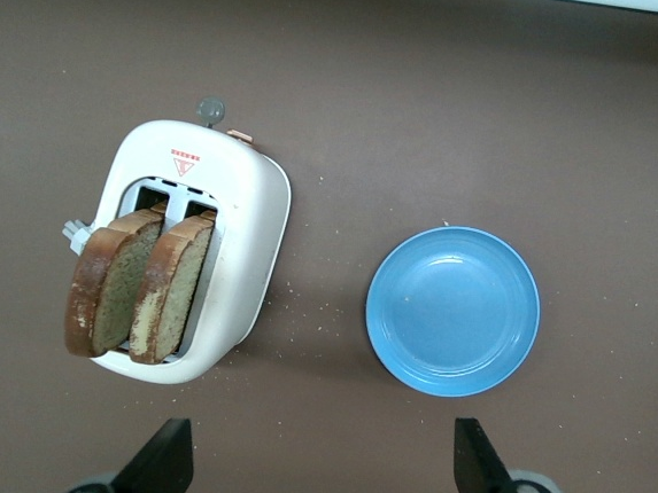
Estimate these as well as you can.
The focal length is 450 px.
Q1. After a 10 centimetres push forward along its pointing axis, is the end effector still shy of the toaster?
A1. yes

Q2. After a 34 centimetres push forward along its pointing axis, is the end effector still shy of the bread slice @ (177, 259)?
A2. no

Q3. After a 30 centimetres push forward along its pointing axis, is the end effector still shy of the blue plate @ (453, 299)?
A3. yes

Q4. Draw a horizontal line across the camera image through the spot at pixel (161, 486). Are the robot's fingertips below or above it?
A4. above

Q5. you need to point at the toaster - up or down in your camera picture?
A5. up

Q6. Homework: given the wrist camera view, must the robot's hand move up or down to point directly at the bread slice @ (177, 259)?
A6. up

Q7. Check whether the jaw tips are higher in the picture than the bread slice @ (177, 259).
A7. no

